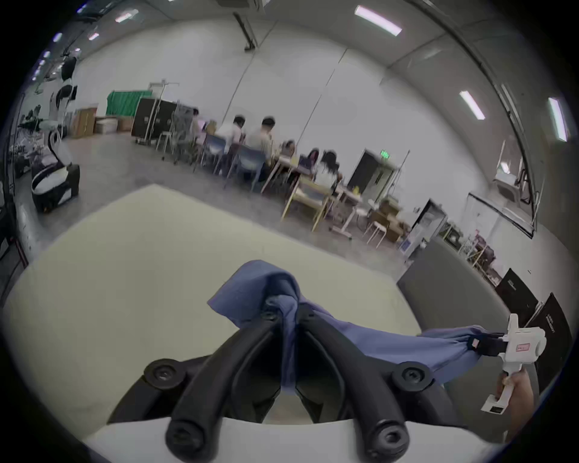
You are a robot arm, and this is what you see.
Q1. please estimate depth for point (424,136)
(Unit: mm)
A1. 4488 mm

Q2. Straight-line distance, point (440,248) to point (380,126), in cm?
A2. 560.0 cm

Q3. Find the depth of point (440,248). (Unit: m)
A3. 0.880 m

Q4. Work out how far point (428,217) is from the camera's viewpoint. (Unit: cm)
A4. 365.2 cm

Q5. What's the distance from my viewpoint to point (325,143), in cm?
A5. 496.9 cm

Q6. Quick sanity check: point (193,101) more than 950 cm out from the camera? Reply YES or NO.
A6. NO

